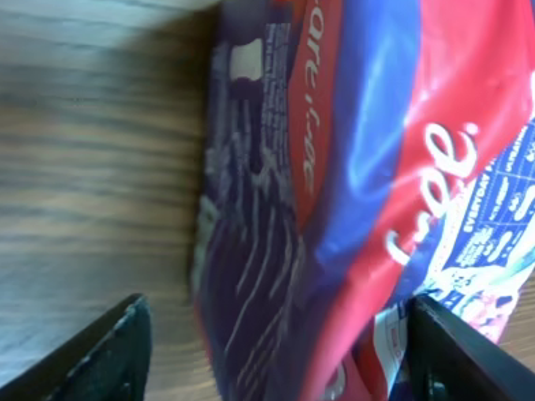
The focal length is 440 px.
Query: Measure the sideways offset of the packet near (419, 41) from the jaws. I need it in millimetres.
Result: right: 24 millimetres
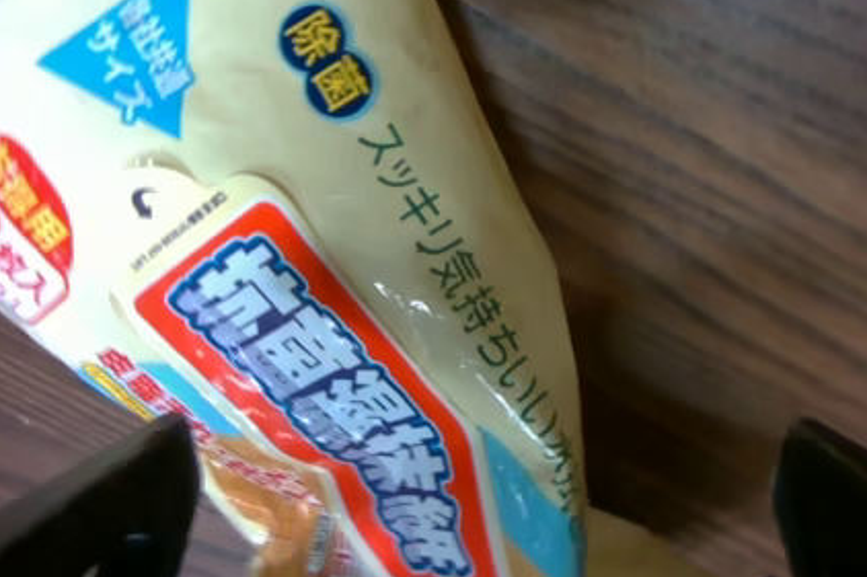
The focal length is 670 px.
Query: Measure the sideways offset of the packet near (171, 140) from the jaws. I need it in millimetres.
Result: left: 54 millimetres
